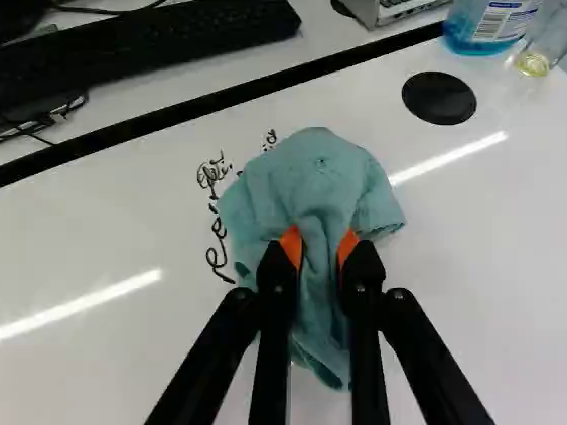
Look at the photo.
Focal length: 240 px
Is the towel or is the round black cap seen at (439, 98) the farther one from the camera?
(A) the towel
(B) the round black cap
B

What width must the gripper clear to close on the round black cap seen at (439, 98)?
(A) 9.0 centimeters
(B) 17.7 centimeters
A

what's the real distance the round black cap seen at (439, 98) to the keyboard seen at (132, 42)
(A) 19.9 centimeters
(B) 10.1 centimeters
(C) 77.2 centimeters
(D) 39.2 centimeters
D

